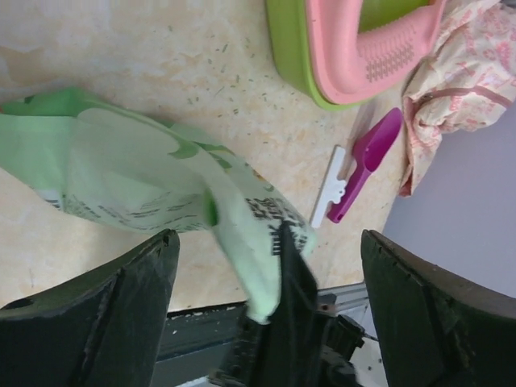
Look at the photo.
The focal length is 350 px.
lateral gap from the jaws to the pale green bag at <134, 172> (inches; use signs: + is right): -3.5
forward reach from fingertips to the pale green bag at <134, 172> (inches): 2.9
